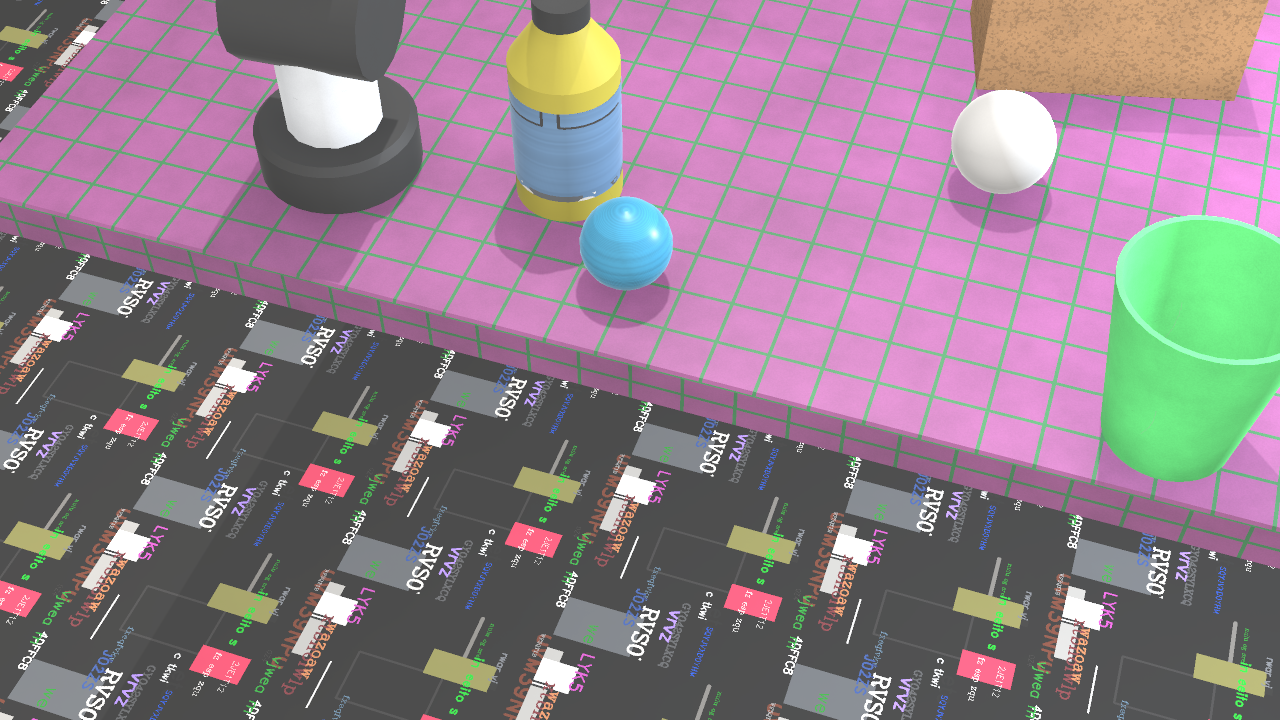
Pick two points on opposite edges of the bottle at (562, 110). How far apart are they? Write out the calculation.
True size ≈ 5.8 cm
Opposite edges: (510, 112), (621, 109)
Size in pixels = √((621 - 510)² + (112 - 109)²) = 111 px
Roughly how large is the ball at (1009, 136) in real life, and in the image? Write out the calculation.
True size ≈ 5.5 cm
Opposite edges: (967, 179), (1041, 105)
Size in pixels = √((1041 - 967)² + (179 - 105)²) = 105 px
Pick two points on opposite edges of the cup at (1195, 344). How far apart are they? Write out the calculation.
True size ≈ 12.6 cm
Opposite edges: (1181, 481), (1209, 216)
Size in pixels = √((1209 - 1181)² + (481 - 216)²) = 266 px
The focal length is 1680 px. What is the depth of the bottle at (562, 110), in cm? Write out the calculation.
Distance = focal length · true size / size in pixels = 1680 · 5.8 / 111 = 87.8 cm
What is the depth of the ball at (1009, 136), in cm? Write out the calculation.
Distance = focal length · true size / size in pixels = 1680 · 5.5 / 105 = 88.0 cm
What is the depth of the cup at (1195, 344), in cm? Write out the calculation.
Distance = focal length · true size / size in pixels = 1680 · 12.6 / 266 = 79.6 cm
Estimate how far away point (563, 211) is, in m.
0.921
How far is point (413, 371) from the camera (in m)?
1.686
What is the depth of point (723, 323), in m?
0.877
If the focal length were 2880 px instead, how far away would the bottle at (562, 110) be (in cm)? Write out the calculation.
Distance = focal length · true size / size in pixels = 2880 · 5.8 / 111 = 150.5 cm
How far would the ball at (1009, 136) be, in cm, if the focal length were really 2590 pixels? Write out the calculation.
Distance = focal length · true size / size in pixels = 2590 · 5.5 / 105 = 135.7 cm
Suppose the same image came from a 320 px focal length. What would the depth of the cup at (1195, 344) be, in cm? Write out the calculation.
Distance = focal length · true size / size in pixels = 320 · 12.6 / 266 = 15.2 cm
